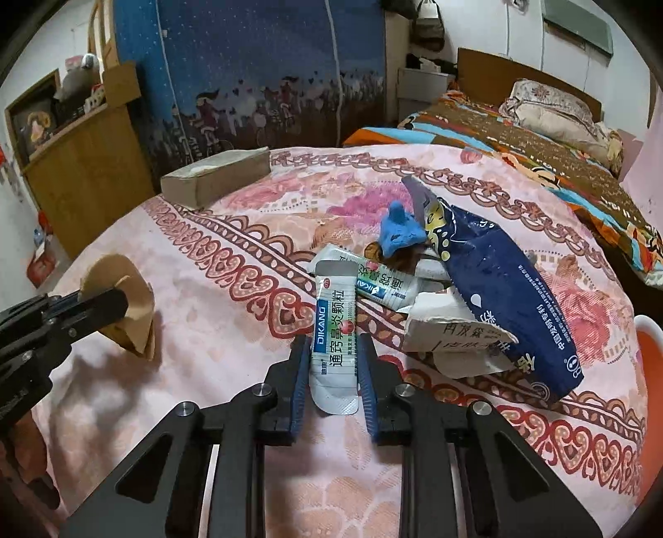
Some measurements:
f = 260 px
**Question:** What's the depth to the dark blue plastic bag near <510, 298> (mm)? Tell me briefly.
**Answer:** The camera is separated from the dark blue plastic bag near <510, 298> by 86 mm.

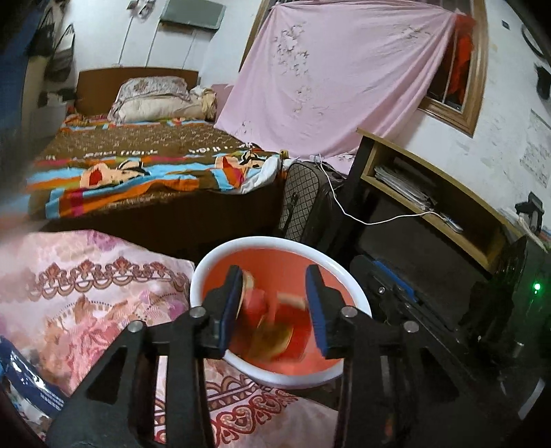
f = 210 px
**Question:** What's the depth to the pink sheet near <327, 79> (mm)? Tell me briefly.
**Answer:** The camera is separated from the pink sheet near <327, 79> by 965 mm.

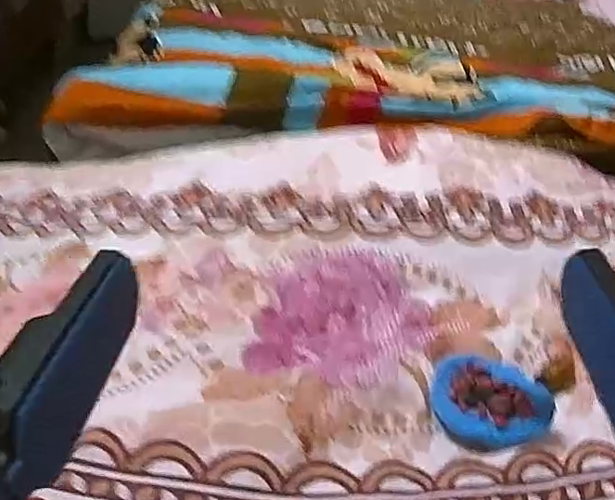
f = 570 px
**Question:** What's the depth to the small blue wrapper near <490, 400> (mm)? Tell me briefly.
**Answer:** The camera is separated from the small blue wrapper near <490, 400> by 187 mm.

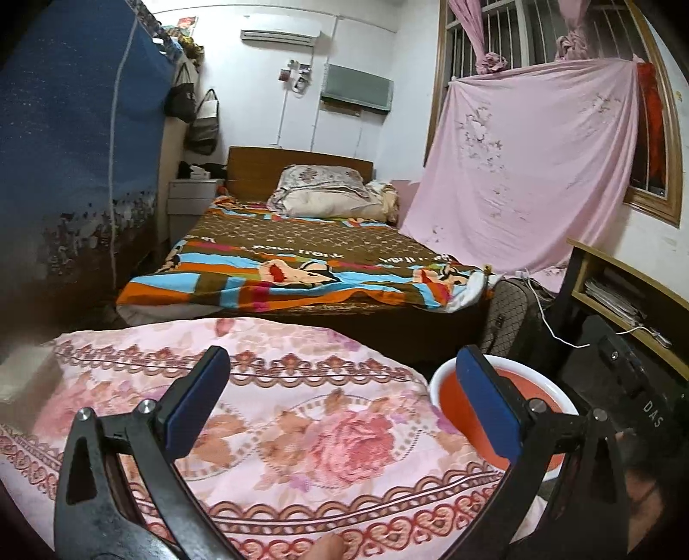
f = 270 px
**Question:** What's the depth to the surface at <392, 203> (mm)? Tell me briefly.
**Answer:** The camera is separated from the surface at <392, 203> by 2129 mm.

